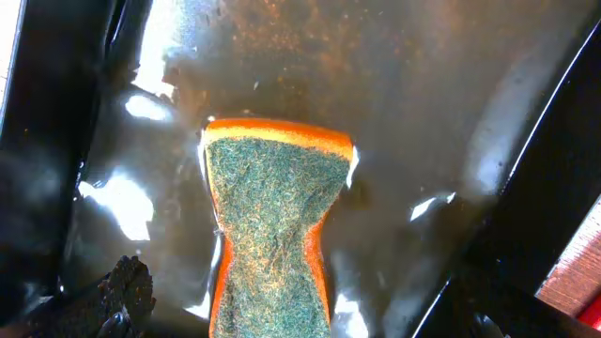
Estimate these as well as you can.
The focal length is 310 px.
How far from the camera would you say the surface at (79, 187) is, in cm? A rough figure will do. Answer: Around 14 cm
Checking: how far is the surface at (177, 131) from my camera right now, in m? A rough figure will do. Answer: Around 0.13 m
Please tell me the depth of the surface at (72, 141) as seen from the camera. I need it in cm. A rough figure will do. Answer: Around 12 cm
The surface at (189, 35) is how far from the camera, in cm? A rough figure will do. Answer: Around 12 cm
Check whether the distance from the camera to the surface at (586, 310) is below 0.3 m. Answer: Yes
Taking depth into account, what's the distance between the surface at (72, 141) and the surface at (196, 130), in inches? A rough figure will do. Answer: Around 2 in
